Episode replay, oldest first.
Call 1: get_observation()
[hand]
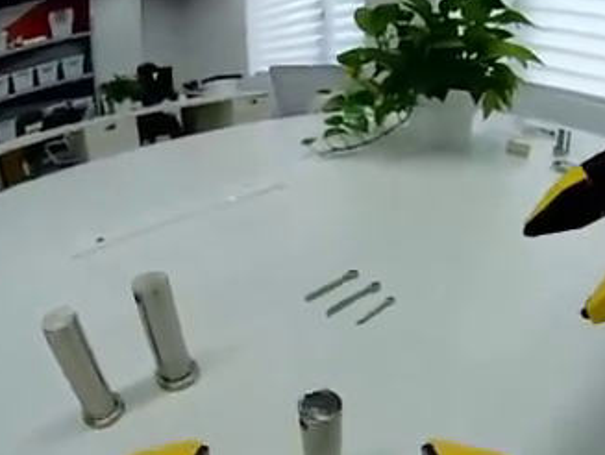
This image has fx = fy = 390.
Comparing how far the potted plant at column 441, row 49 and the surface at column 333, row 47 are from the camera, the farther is the surface at column 333, row 47.
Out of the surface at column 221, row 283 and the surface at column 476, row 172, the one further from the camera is the surface at column 476, row 172.
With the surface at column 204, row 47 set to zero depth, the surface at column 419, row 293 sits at -4.56 m.
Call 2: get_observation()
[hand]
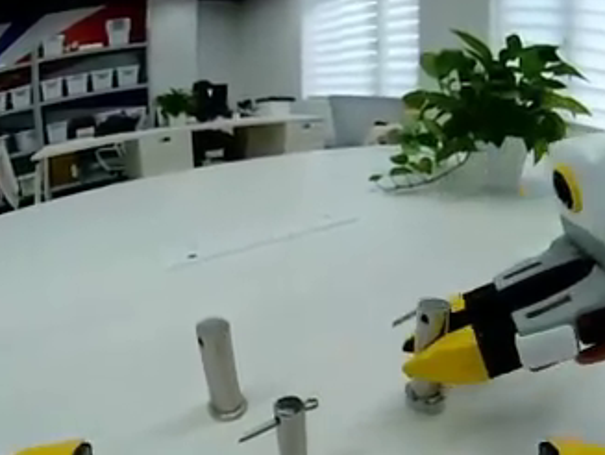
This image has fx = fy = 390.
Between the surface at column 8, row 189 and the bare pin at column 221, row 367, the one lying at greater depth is the surface at column 8, row 189.
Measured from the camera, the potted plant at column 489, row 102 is 0.69 m away.
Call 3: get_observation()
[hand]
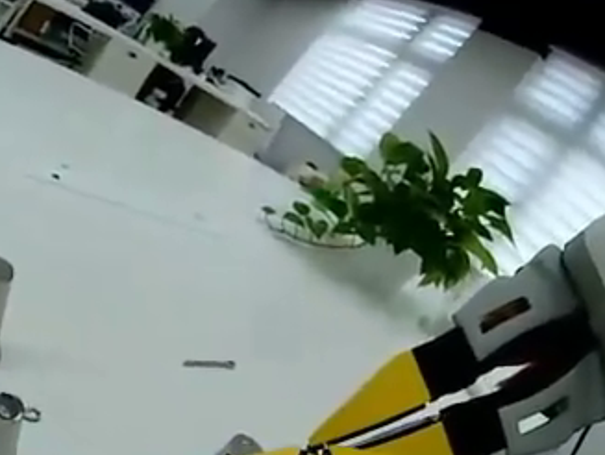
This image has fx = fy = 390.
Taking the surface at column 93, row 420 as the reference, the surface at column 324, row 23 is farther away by 4.16 m.
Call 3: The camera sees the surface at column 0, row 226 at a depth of 0.25 m.
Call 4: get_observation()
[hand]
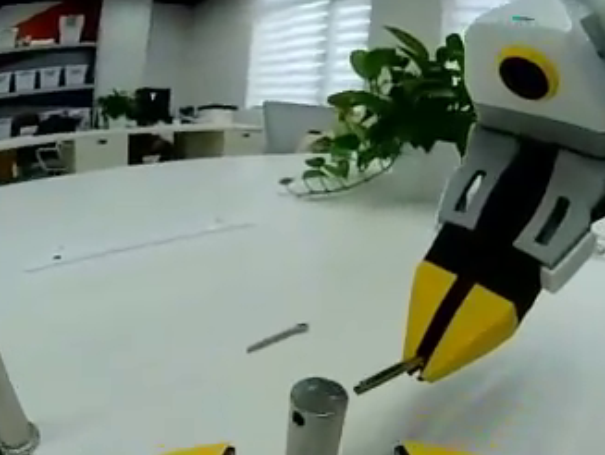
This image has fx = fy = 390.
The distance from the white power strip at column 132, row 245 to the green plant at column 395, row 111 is 0.52 m.
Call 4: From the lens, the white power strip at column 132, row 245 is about 0.41 m away.
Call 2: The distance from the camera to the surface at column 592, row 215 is 0.15 m.
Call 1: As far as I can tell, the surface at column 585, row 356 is 0.19 m from the camera.
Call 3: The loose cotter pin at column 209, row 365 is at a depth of 0.30 m.
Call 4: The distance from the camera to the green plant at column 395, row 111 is 0.70 m.
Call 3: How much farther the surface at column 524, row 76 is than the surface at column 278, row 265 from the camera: 1.94 m.
